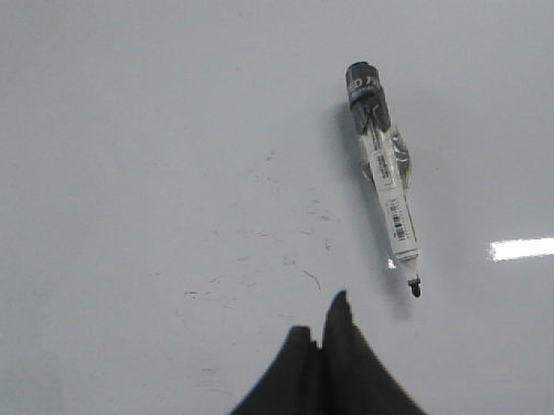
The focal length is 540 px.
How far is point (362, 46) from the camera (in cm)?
34.4
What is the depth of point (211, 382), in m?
0.324
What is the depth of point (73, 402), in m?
0.328
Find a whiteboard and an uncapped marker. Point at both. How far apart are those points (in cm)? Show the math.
Whiteboard: pixel (105, 134), depth ≈ 34.7 cm
Uncapped marker: pixel (385, 182), depth ≈ 30.6 cm
Difference across the image ≈ 17.8 cm
Depth difference = 34.7 - 30.6 = 4.1 cm
Total distance = √(difference across the image² + depth difference²) = √(17.8² + 4.1²) = 18.3 cm
